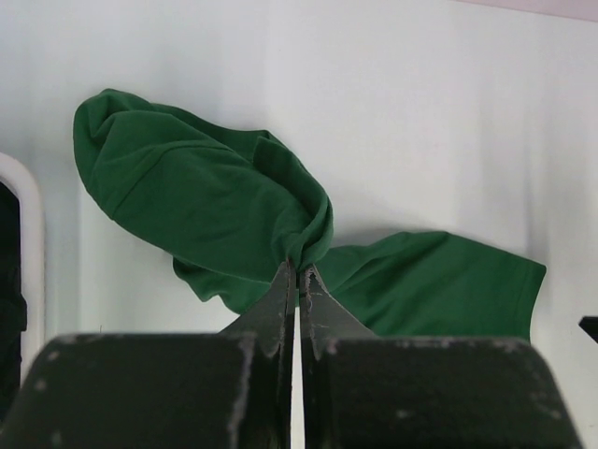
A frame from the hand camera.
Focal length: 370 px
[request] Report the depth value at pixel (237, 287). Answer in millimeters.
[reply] 357 mm
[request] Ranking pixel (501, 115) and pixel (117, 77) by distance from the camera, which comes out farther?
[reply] Pixel (501, 115)
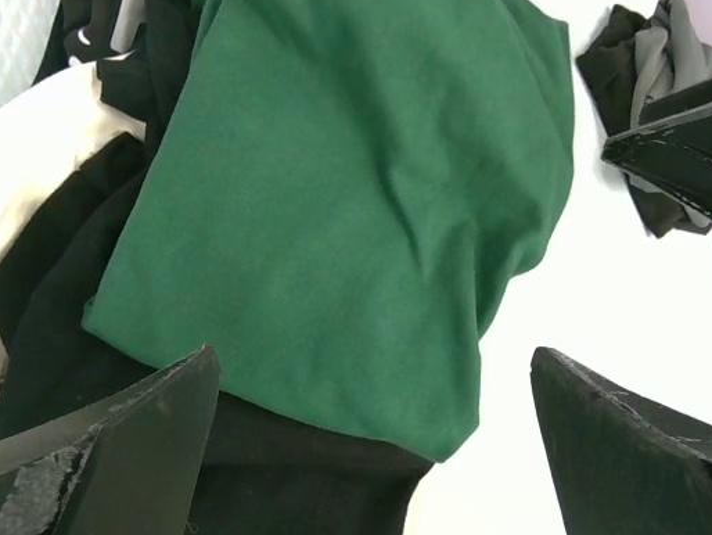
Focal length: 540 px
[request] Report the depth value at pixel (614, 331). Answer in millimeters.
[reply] 540 mm
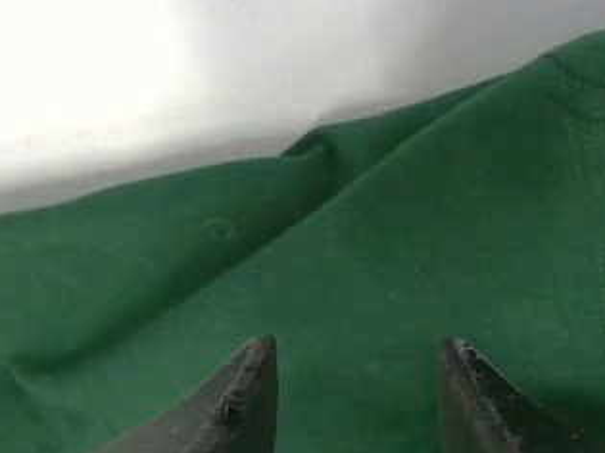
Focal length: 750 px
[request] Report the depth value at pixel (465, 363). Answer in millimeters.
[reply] 120 mm
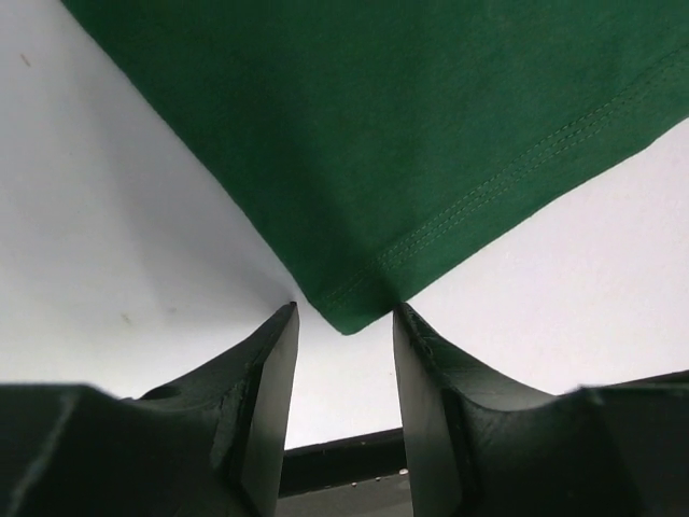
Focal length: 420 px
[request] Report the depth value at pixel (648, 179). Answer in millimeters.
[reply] 150 mm
